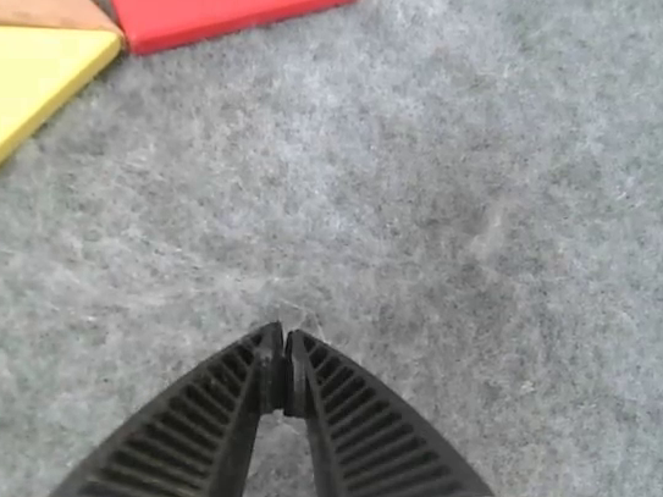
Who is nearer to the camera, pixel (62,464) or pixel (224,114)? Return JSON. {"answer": "pixel (62,464)"}
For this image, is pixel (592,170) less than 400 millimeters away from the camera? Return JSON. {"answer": true}
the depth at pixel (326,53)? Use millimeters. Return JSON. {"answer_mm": 155}
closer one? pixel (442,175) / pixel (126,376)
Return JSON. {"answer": "pixel (126,376)"}
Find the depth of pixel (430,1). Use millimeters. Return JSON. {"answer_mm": 167}
